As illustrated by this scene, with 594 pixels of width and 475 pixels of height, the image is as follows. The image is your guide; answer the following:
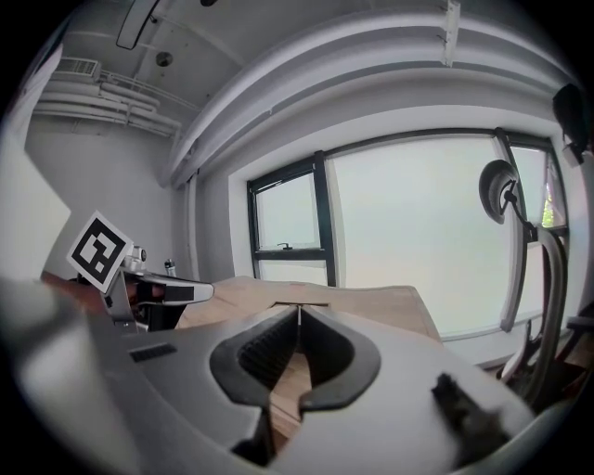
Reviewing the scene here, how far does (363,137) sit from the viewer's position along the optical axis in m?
0.942

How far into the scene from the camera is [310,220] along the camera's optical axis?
4.309 ft

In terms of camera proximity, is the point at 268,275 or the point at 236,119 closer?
the point at 236,119

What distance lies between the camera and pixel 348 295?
2.153 ft

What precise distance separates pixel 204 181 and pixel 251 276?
1.516 meters

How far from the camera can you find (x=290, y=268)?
56.46 inches

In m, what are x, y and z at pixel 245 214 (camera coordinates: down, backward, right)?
(-0.255, -1.559, -0.630)

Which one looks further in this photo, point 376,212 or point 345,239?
point 345,239

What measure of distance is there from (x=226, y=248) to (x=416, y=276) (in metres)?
1.784

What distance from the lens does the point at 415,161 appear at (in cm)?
83.5

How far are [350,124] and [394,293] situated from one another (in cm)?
108.5

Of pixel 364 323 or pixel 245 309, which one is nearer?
pixel 364 323

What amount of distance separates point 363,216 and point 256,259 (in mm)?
1230

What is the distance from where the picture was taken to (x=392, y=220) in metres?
0.966

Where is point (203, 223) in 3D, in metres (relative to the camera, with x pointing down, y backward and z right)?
(-0.192, -1.761, -1.363)

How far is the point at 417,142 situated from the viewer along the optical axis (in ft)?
2.633

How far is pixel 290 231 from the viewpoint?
1433 mm
